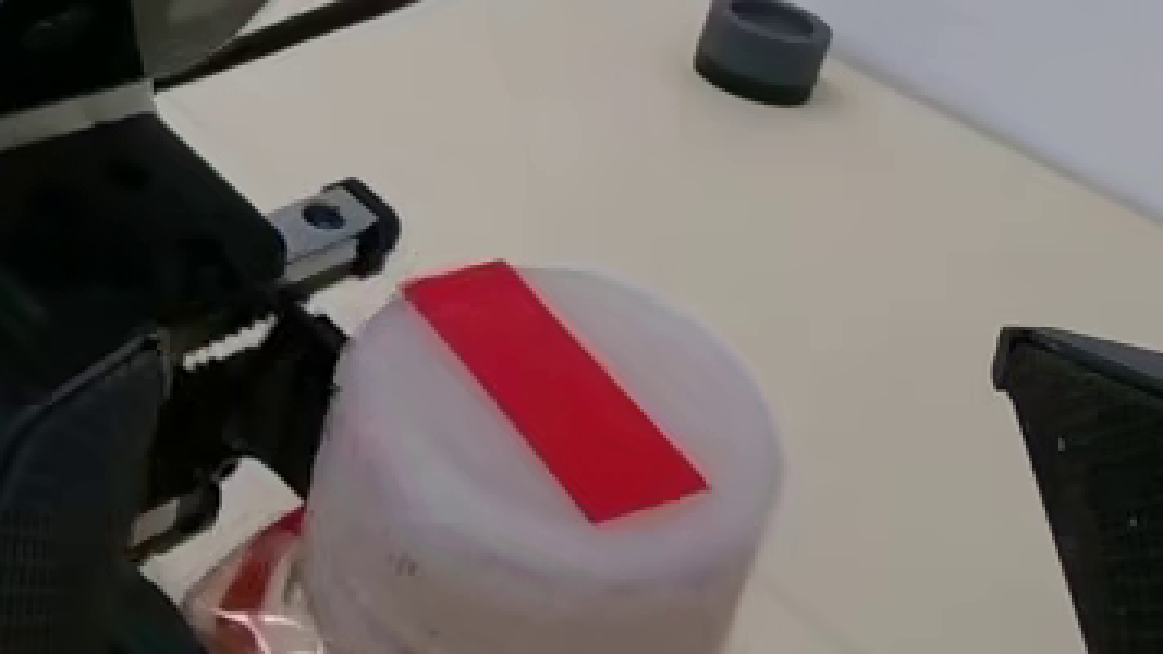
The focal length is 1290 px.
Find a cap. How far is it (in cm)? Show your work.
Position in the image: (547, 479)
Edges: (325, 442), (744, 582)
Span in the image = √((744 − 325)² + (582 − 442)²) = 442 px
Physical span ≈ 3.7 cm
Distance = focal length × physical span ÷ span in the image = 1290 × 3.7 ÷ 442 = 10.8 cm
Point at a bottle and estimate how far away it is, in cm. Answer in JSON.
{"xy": [481, 632], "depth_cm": 10.3}
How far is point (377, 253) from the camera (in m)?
0.19
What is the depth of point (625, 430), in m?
0.11
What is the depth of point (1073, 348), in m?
0.10
